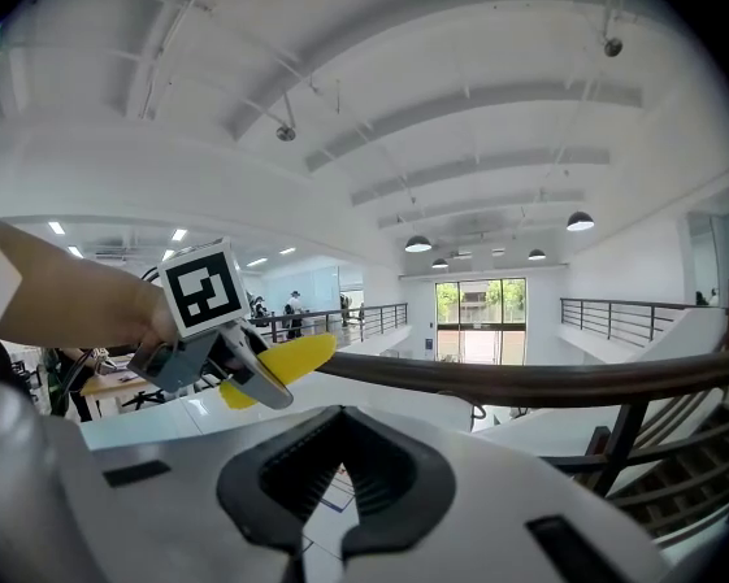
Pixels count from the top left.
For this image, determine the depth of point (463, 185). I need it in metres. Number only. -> 3.942
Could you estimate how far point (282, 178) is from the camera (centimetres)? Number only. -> 293.8
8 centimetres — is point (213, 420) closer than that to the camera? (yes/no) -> No.
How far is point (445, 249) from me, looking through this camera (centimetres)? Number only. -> 683.6
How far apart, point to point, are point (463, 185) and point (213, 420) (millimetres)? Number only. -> 5141
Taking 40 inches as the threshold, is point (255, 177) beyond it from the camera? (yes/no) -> Yes.
